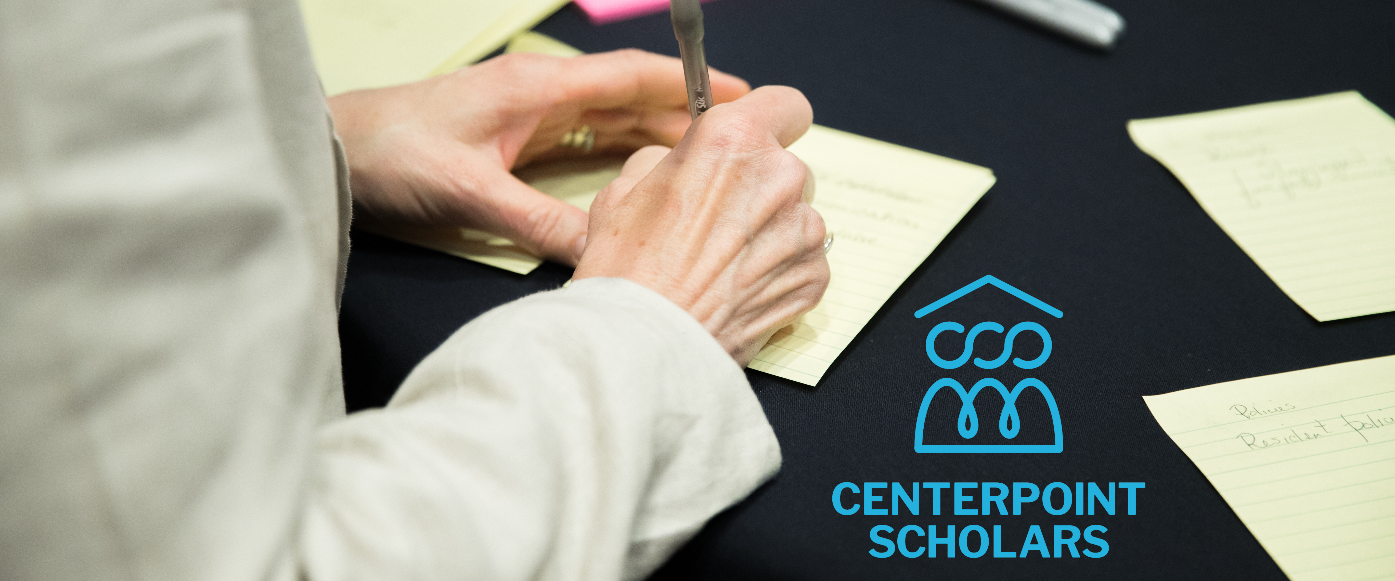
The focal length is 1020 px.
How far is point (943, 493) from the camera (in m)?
0.301
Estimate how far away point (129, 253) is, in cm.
23.1
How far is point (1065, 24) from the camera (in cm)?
49.0
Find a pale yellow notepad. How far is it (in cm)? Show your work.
Pixel: (851, 205)
Edge pixels: (366, 227), (946, 233)
Size in pixels = sqrt((946 - 366)^2 + (233 - 227)^2) = 580 px
Real size: about 22.0 cm
Depth = focal length * real size / size in pixels = 1020 * 22.0 / 580 = 38.7 cm
